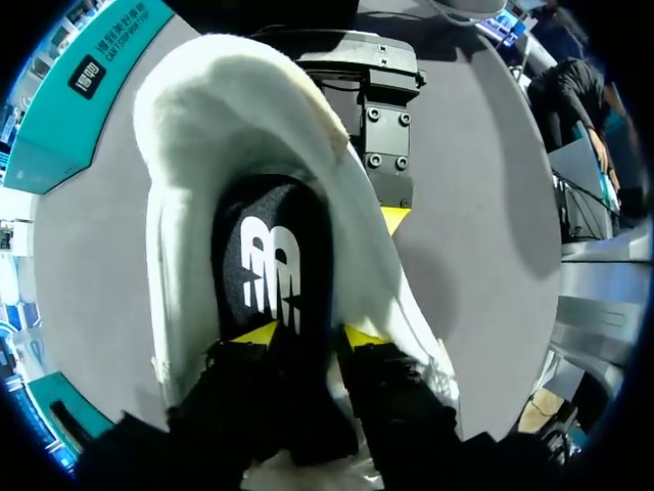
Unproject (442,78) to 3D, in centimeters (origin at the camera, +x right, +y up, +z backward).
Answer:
(13.0, 17.6, -14.9)

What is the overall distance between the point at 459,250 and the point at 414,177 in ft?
0.216

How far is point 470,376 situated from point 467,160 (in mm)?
199

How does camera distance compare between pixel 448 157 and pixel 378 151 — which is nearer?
pixel 378 151

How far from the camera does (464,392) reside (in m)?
0.137

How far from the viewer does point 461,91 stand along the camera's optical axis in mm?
149

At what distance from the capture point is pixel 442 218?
5.64 inches

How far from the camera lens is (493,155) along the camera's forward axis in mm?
147

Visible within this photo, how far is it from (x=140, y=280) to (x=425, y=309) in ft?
0.765

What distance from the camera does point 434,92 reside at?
14.8 centimetres

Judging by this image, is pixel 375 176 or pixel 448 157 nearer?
pixel 375 176

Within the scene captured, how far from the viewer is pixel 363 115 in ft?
0.263

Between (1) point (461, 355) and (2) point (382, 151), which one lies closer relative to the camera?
(2) point (382, 151)

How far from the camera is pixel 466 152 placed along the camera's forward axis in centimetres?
14.6

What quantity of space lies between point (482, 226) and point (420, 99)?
0.124m

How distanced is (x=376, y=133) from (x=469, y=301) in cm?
14.8

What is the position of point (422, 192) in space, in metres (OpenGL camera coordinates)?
(0.076, 0.038, -0.144)

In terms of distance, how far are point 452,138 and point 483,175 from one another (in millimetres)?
44

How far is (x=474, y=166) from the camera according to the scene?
0.478 ft

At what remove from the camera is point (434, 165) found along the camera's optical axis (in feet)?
0.475

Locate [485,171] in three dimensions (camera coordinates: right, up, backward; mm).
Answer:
(151, 67, -146)
